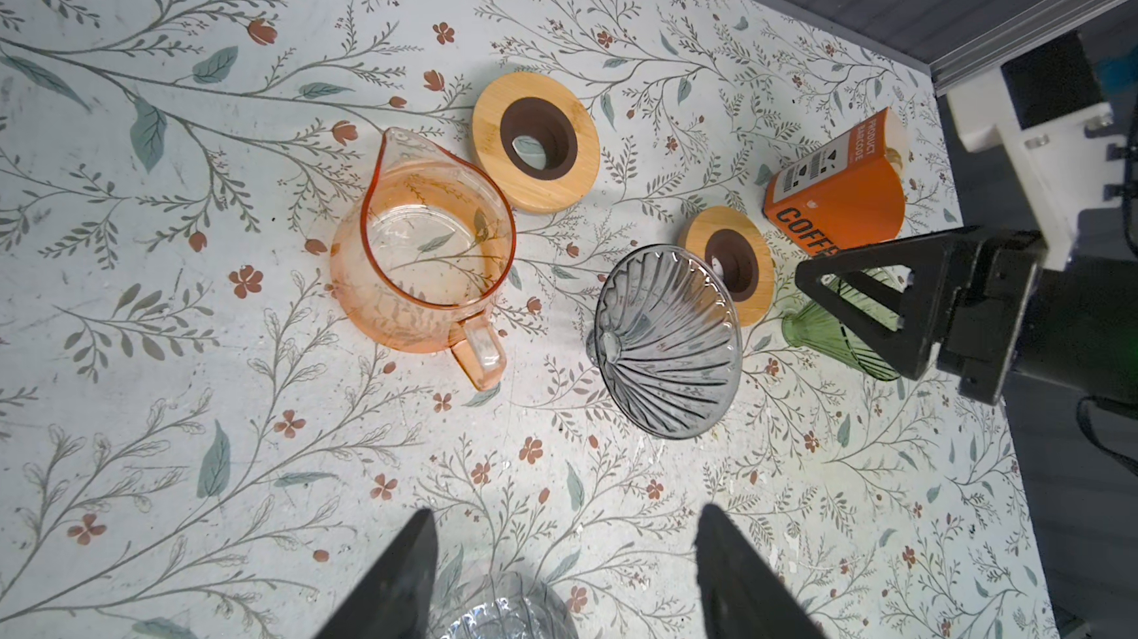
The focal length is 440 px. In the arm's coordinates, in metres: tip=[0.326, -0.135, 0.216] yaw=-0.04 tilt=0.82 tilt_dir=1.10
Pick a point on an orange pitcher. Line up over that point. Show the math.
Orange pitcher: at (423, 246)
Spot straight below the gripper: (426, 454)
Gap right in the image ≈ -0.012 m
Gap up in the image ≈ 0.125 m
Image right, in the arm's axes = (cos(yaw), sin(yaw)) = (cos(-0.04), sin(-0.04)) = (0.999, -0.040)
Image up, in the arm's axes = (-sin(yaw), cos(yaw)) = (0.040, 0.999)
Move = gap right · image right + gap up · image up = -0.012 · (0.999, -0.040) + 0.125 · (0.040, 0.999) = (-0.007, 0.125) m
Goal = tip + move = (0.326, -0.135) + (-0.007, 0.125) = (0.319, -0.010) m
Length of the move = √((-0.007)² + 0.125²) = 0.125 m
Lined up before moving (within 0.02 m)? 0.125 ≥ 0.02, so no
